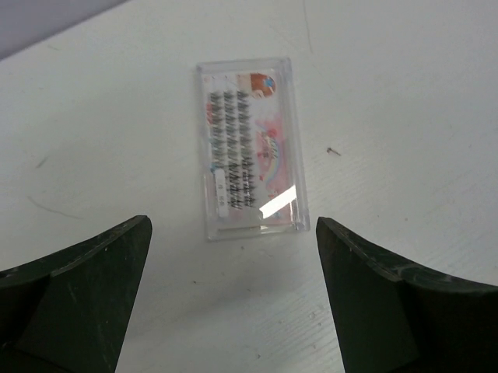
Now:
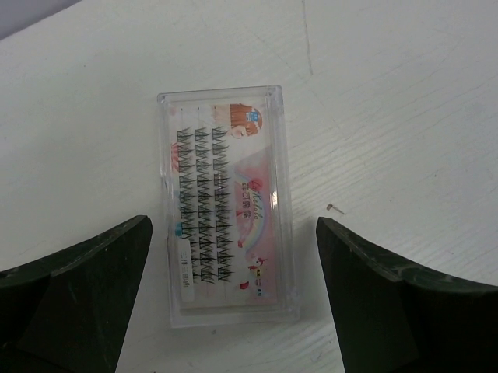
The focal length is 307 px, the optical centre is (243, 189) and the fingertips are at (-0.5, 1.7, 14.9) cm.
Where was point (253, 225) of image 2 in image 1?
[270, 164]
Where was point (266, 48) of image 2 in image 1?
[276, 33]
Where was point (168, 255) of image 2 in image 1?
[206, 186]
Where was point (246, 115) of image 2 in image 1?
[263, 82]
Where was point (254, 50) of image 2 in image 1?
[267, 34]
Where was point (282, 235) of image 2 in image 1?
[293, 170]
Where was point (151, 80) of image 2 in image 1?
[189, 55]
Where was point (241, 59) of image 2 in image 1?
[257, 40]
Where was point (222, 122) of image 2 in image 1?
[244, 87]
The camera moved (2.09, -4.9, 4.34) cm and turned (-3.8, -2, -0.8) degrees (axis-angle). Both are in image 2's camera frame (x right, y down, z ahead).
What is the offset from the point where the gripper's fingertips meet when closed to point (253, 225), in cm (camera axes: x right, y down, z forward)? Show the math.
Match in image 1: (270, 164)
Lens distortion: small
Corrected for the turn = (270, 164) rotated by (3.8, 2, 0.8) degrees = (282, 144)
Shift in y = 144 - 225 = -81 px
Pixels from centre = 144 - 189 = -45 px
Depth = (focal length * move down - pixels from centre * move ahead) / shift = (307 * (-4.9) - (-45) * 4.34) / (-81) = (-1504.3 - (-195.3)) / (-81) = -1309 / (-81) = 16.2 cm
Right of the camera = (x - centre x) * depth / focal length = (253 - 243) * 16.2 / 307 = 0.5 cm
Down from the camera = (y - centre y) * depth / focal length = (225 - 189) * 16.2 / 307 = 1.9 cm
From the fingertips = (right, down, depth) - fingertips = (0.5, 1.9, 16.2) - (-0.5, 1.7, 14.9) = (1.0, 0.2, 1.3) cm
Would closing now pinch that exact spot? maybe
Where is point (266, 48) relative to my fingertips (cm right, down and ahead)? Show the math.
Match in image 1: (276, 33)
Lens distortion: small
Corrected for the turn = (276, 33) rotated by (3.8, 2, 0.8) degrees = (291, 6)
Shift in y = 6 - 48 = -42 px
Pixels from centre = 6 - 189 = -183 px
Depth = (focal length * move down - pixels from centre * move ahead) / shift = (307 * (-4.9) - (-183) * 4.34) / (-42) = (-1504.3 - (-794.22)) / (-42) = -710.08 / (-42) = 16.9 cm
Right of the camera = (x - centre x) * depth / focal length = (266 - 243) * 16.9 / 307 = 1.3 cm
Down from the camera = (y - centre y) * depth / focal length = (48 - 189) * 16.9 / 307 = -7.8 cm
From the fingertips = (right, down, depth) - fingertips = (1.3, -7.8, 16.9) - (-0.5, 1.7, 14.9) = (1.8, -9.5, 2.0) cm
Would closing now pinch that exact spot? no
